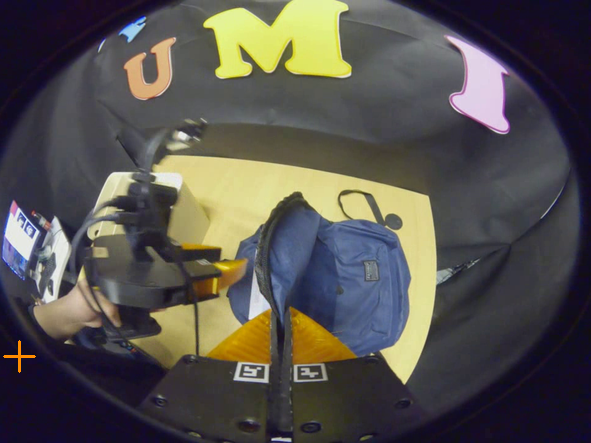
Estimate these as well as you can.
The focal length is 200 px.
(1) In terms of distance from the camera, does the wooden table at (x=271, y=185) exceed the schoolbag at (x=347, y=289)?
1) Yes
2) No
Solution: 1) Yes
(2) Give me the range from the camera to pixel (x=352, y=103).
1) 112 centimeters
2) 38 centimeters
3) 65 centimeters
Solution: 2) 38 centimeters
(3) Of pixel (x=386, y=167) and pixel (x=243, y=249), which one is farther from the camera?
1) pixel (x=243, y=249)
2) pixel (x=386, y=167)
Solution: 2) pixel (x=386, y=167)
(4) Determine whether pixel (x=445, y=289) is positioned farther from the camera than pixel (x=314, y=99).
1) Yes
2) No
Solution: 1) Yes
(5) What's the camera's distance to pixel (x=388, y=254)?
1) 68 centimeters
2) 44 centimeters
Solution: 2) 44 centimeters
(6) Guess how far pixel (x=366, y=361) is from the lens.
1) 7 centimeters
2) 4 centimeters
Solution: 1) 7 centimeters
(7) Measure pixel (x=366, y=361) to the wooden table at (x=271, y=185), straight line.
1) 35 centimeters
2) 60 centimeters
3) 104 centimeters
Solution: 2) 60 centimeters
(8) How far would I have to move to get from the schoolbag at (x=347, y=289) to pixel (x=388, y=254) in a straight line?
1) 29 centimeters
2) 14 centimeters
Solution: 2) 14 centimeters
